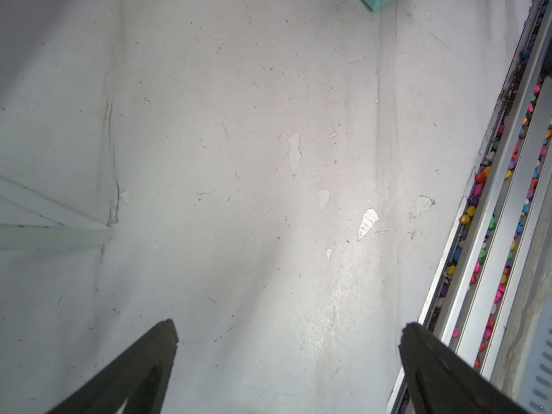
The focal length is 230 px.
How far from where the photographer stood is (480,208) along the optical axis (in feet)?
0.743

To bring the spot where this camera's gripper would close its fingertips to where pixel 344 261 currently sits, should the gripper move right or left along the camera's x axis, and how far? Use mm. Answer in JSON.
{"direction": "right", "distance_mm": 55}

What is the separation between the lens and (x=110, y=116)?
201 millimetres

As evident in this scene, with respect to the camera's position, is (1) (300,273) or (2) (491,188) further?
(2) (491,188)

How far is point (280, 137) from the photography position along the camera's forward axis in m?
0.211

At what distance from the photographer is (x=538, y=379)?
8.06 inches

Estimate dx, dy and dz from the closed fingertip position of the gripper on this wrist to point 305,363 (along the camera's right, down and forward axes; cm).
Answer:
(1.8, 7.2, 9.7)

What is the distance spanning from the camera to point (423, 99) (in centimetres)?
22.8

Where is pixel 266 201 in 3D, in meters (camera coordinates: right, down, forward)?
(-0.008, -0.004, 0.204)

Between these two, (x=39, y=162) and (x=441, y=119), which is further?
(x=441, y=119)

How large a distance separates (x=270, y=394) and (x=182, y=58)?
0.278 metres

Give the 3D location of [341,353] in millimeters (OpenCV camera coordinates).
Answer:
(56, 117, 196)

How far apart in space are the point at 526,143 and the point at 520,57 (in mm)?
97

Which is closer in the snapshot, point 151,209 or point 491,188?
point 151,209

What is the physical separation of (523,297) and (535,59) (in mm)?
251

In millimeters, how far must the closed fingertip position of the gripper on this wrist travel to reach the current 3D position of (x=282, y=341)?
112

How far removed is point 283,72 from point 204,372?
0.250 meters

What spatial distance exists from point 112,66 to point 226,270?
0.617ft

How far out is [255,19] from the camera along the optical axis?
0.727 ft

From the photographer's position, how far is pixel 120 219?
0.635 feet

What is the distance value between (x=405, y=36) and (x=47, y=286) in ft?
1.256

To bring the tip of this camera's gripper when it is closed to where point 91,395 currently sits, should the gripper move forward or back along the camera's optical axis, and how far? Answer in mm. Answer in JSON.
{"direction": "back", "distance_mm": 31}

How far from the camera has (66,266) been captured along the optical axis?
187 mm

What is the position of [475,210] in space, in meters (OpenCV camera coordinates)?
(0.215, 0.003, 0.234)

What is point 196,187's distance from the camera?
20.1cm
